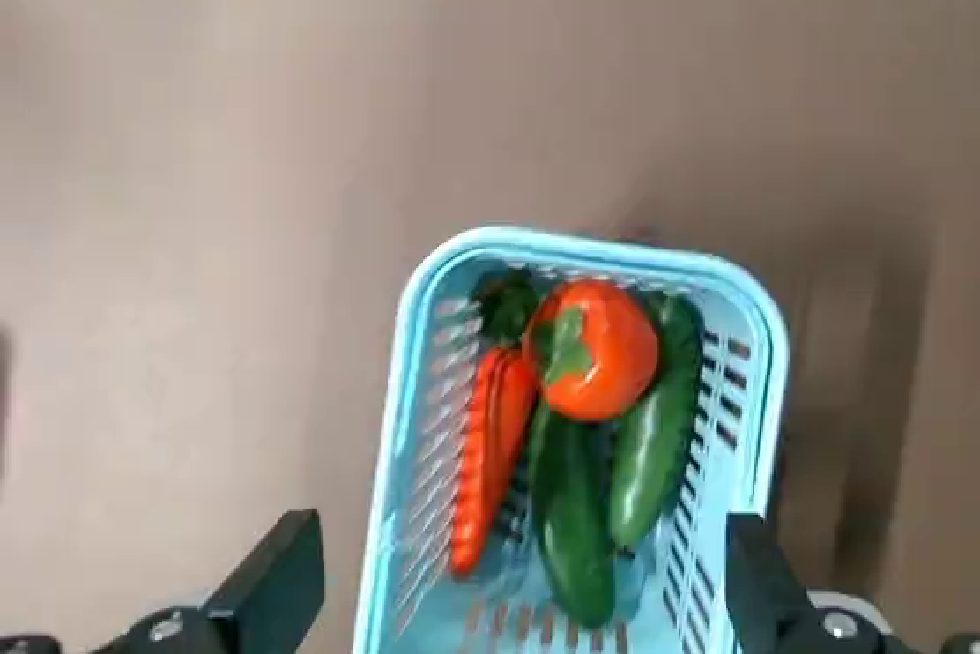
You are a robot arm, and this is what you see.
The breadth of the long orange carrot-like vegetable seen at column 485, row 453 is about 3.7 cm.
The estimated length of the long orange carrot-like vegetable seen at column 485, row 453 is 16.8 cm.
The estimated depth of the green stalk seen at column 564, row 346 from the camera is 42.5 cm.
